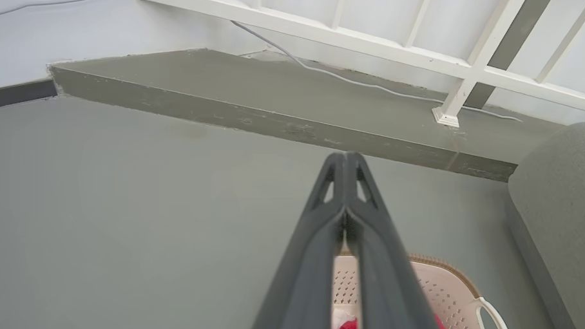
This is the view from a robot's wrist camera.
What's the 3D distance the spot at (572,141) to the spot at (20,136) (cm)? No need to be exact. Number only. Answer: 110
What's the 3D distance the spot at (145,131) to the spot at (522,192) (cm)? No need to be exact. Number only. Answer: 85
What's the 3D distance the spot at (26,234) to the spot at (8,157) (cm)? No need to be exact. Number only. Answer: 20
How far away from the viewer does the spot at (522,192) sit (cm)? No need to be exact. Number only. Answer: 62
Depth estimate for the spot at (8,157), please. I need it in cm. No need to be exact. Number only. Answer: 66
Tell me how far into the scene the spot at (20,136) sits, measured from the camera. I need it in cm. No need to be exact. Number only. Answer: 70
